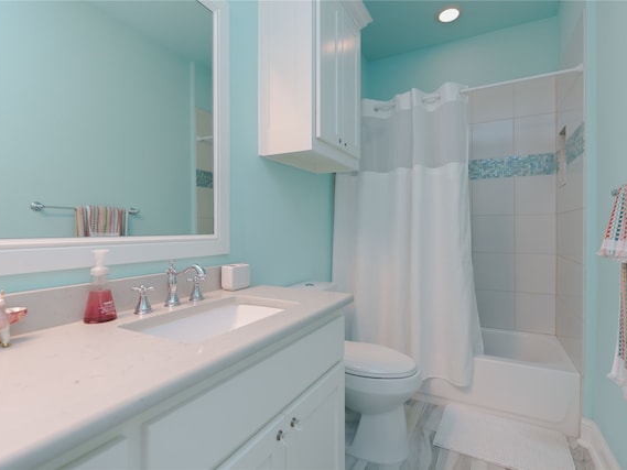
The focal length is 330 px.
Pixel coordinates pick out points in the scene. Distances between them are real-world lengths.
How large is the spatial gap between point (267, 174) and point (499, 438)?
1750mm

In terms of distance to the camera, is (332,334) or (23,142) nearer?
(23,142)

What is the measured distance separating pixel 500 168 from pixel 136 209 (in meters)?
2.39

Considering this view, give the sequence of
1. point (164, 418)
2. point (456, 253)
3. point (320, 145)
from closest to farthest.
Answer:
point (164, 418) → point (320, 145) → point (456, 253)

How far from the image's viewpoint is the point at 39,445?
373mm

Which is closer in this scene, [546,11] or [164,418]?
[164,418]

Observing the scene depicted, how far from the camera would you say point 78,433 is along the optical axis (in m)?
0.41

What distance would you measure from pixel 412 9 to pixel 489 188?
4.41 feet

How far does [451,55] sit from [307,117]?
1.77 metres

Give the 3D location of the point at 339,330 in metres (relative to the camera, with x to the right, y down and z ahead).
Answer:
(0.09, 0.33, 1.13)

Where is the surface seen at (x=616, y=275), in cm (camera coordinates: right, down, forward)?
(122, 16, 131)

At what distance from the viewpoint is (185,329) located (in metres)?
1.01

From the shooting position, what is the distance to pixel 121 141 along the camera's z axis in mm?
1025

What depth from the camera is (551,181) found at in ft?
7.35

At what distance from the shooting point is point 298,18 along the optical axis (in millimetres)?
1407

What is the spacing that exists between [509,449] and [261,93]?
2038 millimetres

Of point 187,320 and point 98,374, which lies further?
point 187,320

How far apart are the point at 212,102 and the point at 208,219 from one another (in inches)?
18.1

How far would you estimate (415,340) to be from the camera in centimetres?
197

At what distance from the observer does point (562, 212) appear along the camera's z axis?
2.06 meters

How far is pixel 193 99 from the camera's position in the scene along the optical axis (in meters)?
1.25

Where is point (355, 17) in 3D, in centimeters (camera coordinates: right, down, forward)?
(22, -116, 175)

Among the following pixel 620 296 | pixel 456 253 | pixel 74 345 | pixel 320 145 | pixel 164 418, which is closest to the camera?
pixel 164 418
